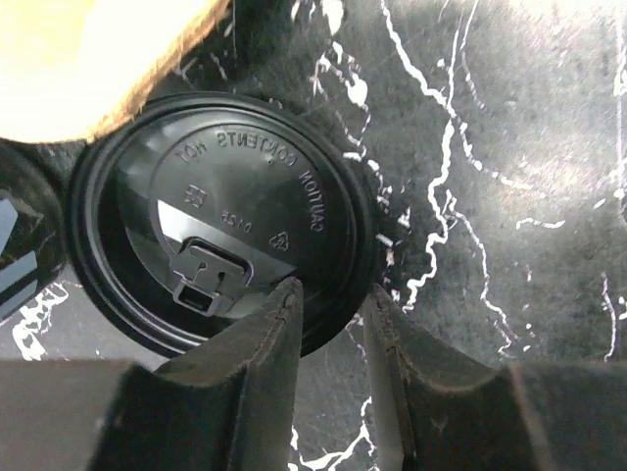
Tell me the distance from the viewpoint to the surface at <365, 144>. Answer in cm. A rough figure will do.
13 cm
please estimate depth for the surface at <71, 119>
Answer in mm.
101 mm
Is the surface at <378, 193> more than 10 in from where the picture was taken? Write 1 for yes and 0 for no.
0
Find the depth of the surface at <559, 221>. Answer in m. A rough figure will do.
0.12 m
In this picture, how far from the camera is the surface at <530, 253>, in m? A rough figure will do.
0.13 m
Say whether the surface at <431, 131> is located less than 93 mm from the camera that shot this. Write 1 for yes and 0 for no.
0
